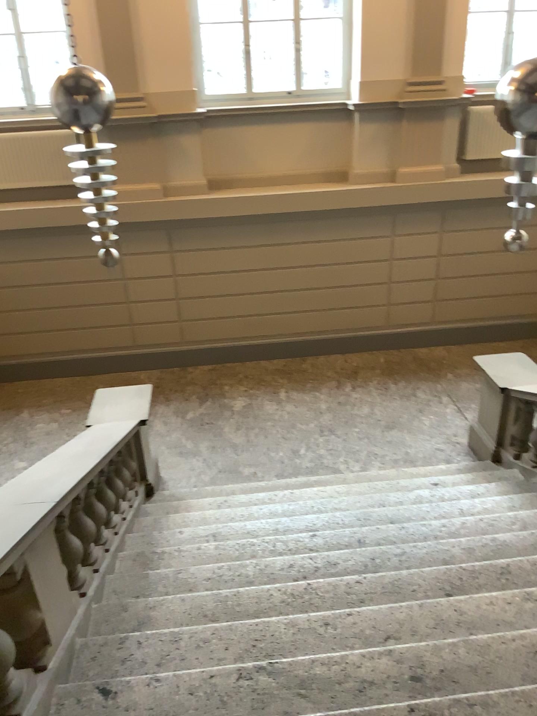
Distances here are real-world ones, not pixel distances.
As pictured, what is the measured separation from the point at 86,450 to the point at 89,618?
94 centimetres

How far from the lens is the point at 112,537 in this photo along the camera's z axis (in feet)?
12.9

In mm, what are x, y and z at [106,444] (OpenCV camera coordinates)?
(-1004, 589, 3705)

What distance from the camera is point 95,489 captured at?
138 inches

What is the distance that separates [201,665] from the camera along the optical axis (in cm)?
249

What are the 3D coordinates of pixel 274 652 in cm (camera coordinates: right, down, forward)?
(3, 130, 256)

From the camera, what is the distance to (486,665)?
7.80 ft

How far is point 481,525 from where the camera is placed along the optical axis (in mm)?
3861

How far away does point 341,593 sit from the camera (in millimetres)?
3068

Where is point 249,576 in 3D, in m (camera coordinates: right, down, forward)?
(-0.10, 1.29, 3.39)

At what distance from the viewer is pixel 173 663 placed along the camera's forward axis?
2.53 meters

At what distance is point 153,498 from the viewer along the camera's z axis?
4.93 meters

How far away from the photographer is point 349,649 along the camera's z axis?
2.54 m

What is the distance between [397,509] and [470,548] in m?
0.86

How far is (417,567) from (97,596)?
5.79 feet
